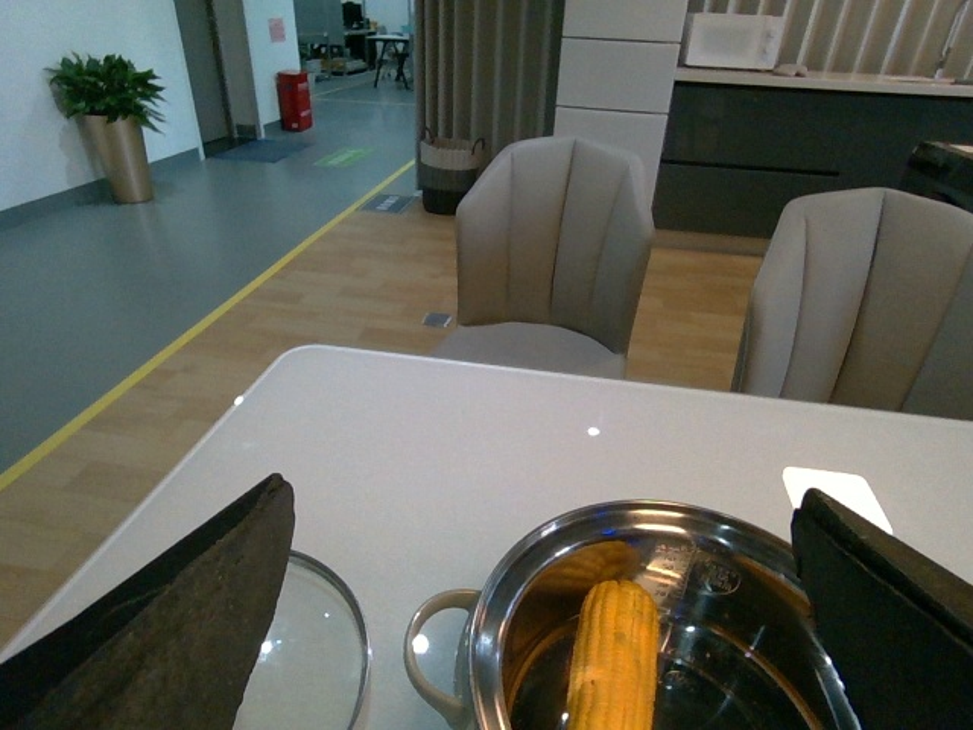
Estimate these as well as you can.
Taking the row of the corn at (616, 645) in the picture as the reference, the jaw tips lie above it.
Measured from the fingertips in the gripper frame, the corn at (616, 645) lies 2.7 in to the right, 9.8 in down and 6.0 in forward.
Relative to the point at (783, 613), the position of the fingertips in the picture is higher.
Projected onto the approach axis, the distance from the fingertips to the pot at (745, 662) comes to 6.4 in.
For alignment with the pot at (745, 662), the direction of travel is right.
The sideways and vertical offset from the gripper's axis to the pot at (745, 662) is 6.2 in to the right and 11.1 in down.
